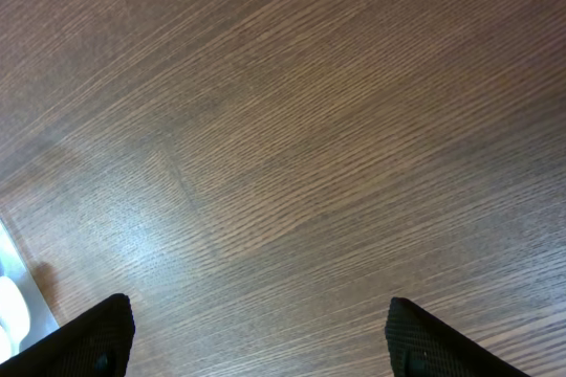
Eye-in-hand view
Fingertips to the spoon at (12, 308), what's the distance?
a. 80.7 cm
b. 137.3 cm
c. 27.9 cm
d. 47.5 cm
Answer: c.
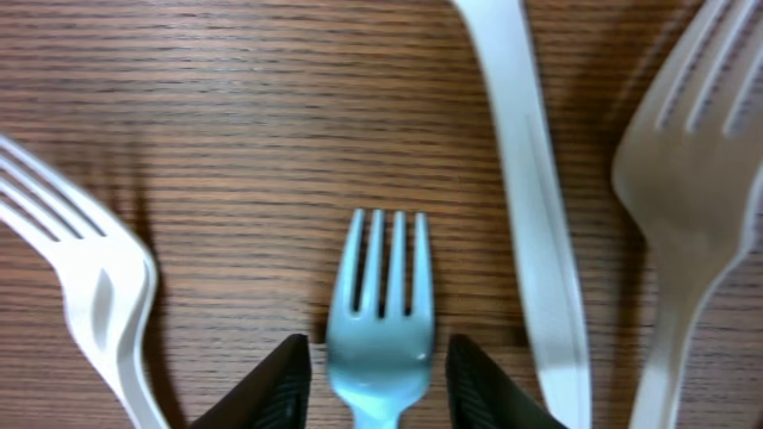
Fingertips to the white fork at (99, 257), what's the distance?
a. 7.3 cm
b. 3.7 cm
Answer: a.
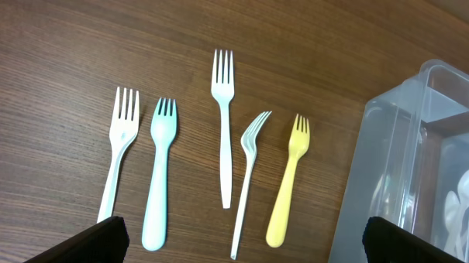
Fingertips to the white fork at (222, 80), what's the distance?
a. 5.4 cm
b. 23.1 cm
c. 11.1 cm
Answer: b.
